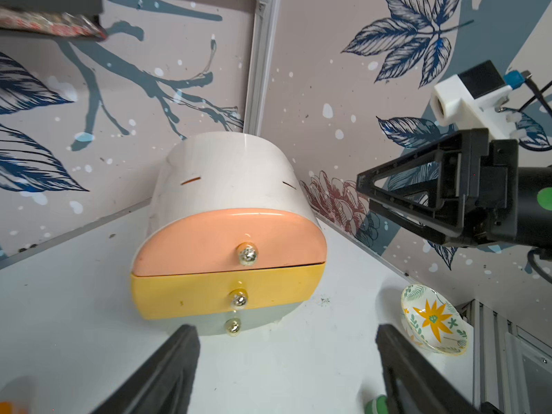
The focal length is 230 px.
For alignment with the drawer seen at 229,236, the direction of travel is left.
For the fingertips to be even with the drawer seen at 229,236, the arm must advance 14 cm.
